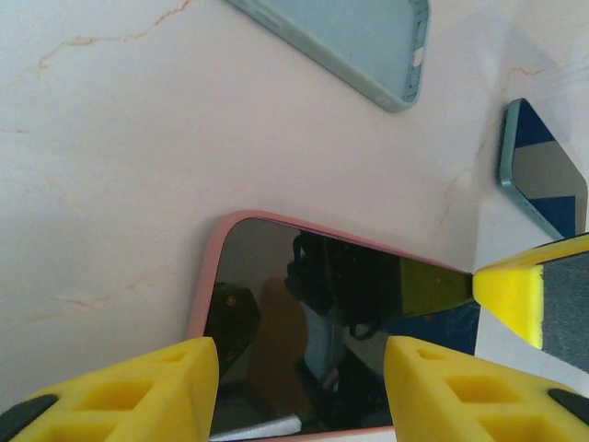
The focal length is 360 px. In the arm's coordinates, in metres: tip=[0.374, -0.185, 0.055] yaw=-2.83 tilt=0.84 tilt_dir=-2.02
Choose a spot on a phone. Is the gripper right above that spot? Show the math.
Phone: at (540, 179)
Where the gripper would land: (247, 338)
Offset right in the picture ≈ 0.237 m
Offset up in the picture ≈ 0.083 m
Picture right, in the arm's axes = (cos(yaw), sin(yaw)) = (cos(-2.83), sin(-2.83)) = (-0.952, -0.307)
Picture up, in the arm's axes = (-sin(yaw), cos(yaw)) = (0.307, -0.952)
Move = offset right × picture right + offset up × picture up = 0.237 × (-0.952, -0.307) + 0.083 × (0.307, -0.952) = (-0.200, -0.152) m
Target = tip + move = (0.374, -0.185) + (-0.200, -0.152) = (0.174, -0.337) m
Distance to move = √((-0.200)² + (-0.152)²) = 0.251 m
Lined up (within 0.02 m)? 0.251 ≥ 0.02, so no
